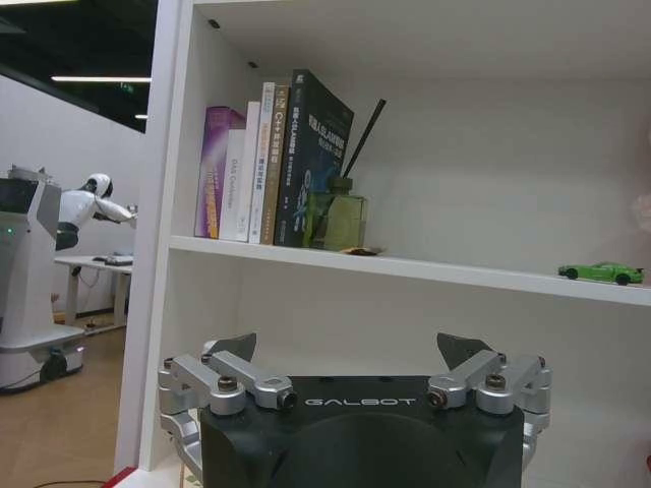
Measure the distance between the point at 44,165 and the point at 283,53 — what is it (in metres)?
3.835

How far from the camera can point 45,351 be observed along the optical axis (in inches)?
96.97

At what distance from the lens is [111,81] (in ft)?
21.235

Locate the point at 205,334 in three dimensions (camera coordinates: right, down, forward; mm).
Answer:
(-207, 148, 691)

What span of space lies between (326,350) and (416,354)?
0.166 meters

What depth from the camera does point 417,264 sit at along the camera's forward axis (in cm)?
48.4

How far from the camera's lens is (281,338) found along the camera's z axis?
0.774 m

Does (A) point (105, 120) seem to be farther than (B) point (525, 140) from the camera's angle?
Yes

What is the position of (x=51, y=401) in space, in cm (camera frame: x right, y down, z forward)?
(-158.2, 87.4, 229.5)

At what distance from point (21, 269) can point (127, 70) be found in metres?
5.043

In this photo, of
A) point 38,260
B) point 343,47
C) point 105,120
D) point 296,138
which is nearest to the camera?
point 296,138

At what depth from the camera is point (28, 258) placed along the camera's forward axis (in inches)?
91.50

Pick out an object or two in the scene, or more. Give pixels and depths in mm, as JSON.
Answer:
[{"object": "green toy car", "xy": [600, 272], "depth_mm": 448}, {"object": "shelf", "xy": [407, 266], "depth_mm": 486}, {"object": "ceiling strip light", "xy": [91, 78], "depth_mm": 6152}]

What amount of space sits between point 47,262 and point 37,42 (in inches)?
212.35

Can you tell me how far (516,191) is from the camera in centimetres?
66.9

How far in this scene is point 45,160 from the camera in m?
3.599

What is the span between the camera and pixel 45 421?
6.826 ft

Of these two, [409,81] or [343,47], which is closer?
[343,47]
